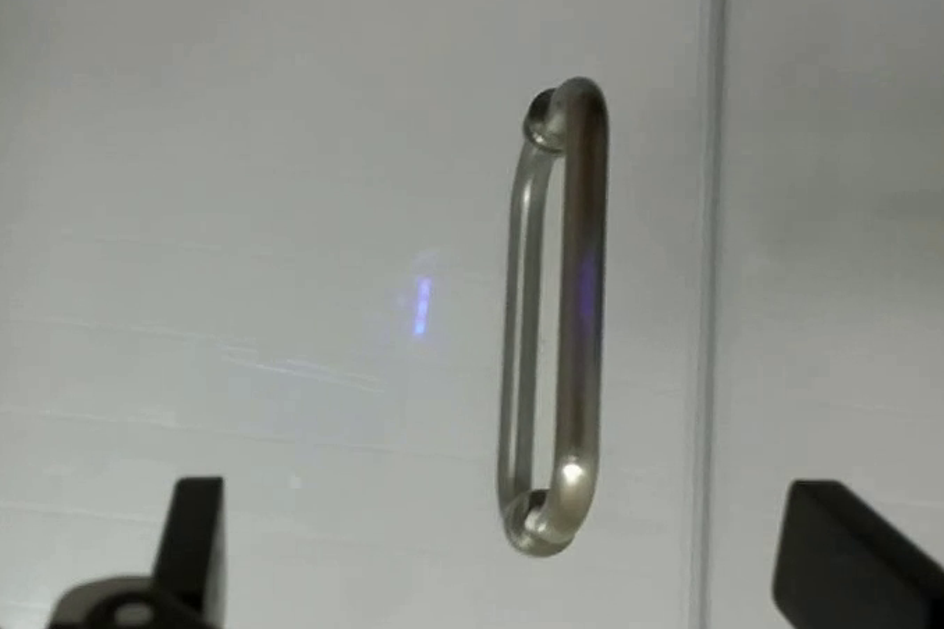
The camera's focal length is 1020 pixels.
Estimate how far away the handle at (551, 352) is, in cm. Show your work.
Real size ≈ 22.3 cm
Edge pixels: (543, 557), (564, 80)
Size in pixels = sqrt((564 - 543)^2 + (557 - 80)^2) = 477 px
Depth = focal length * real size / size in pixels = 1020 * 22.3 / 477 = 47.7 cm
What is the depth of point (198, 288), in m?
1.16
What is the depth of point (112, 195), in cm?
116.3
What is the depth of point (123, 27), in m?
1.18
